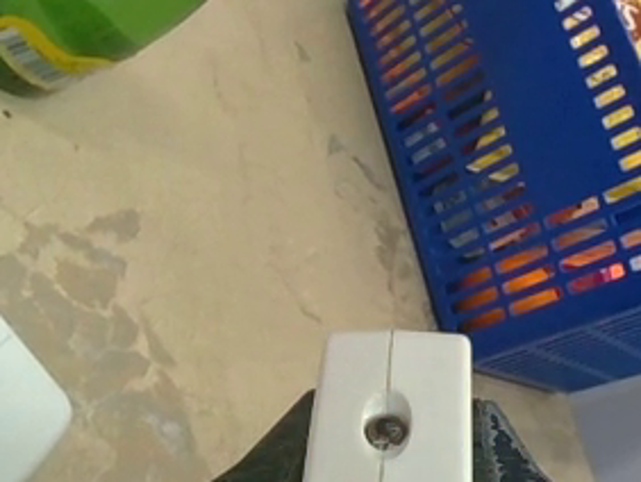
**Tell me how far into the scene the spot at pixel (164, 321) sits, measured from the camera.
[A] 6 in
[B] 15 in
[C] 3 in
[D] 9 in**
B

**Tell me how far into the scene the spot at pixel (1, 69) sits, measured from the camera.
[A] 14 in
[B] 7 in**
A

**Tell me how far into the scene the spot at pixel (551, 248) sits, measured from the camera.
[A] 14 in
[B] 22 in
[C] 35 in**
B

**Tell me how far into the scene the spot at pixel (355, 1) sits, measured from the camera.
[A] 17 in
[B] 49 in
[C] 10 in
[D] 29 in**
D

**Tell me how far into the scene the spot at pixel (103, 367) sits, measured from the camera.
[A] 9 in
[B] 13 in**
B

